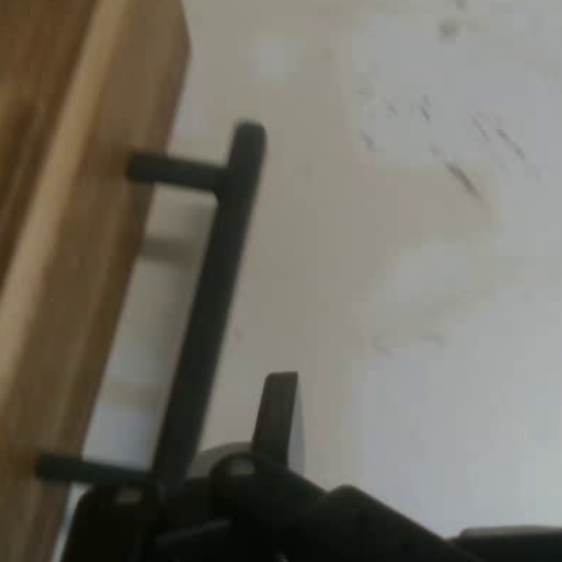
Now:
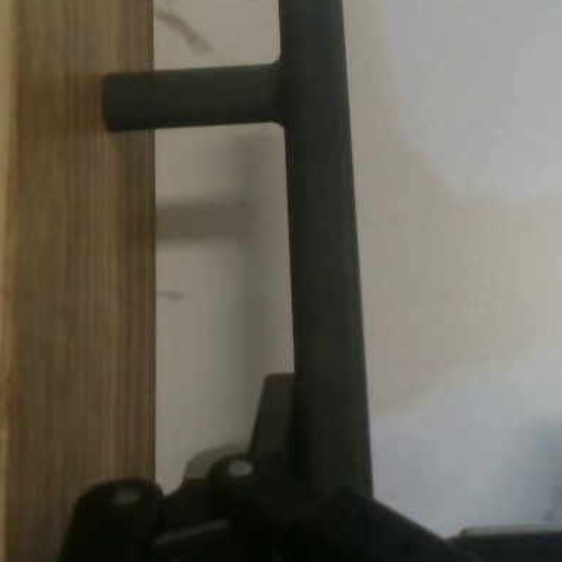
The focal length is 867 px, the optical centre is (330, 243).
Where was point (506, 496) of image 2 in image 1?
out of view
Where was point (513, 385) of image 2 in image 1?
out of view
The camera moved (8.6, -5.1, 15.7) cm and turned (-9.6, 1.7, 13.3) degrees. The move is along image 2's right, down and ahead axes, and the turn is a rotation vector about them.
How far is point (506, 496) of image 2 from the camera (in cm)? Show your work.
Same point in image 1: out of view, so can't triangulate
Depth ≈ 24.2 cm
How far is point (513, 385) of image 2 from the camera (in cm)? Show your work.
Same point in image 1: out of view, so can't triangulate
Depth ≈ 24.9 cm
